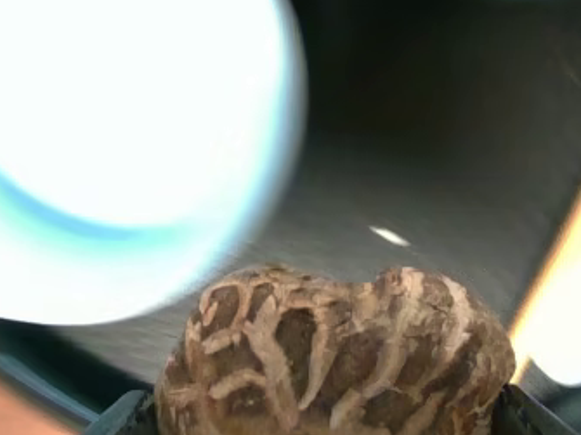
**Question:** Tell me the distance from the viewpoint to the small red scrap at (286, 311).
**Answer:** I can't find the small red scrap in this picture.

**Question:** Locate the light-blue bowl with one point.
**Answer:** (26, 99)

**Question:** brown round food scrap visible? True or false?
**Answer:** True

